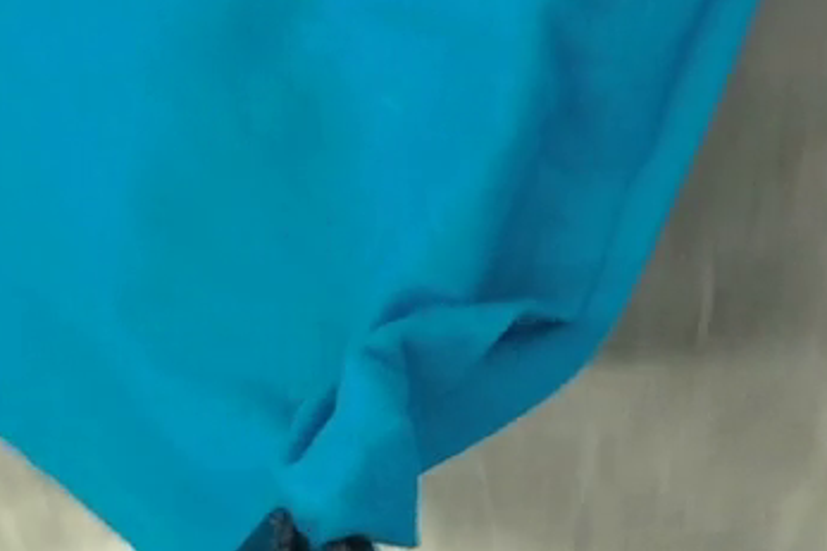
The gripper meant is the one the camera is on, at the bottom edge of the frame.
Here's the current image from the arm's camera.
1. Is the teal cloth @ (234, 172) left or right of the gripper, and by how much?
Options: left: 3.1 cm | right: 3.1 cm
left: 3.1 cm
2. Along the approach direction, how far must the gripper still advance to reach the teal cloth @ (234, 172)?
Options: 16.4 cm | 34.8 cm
16.4 cm
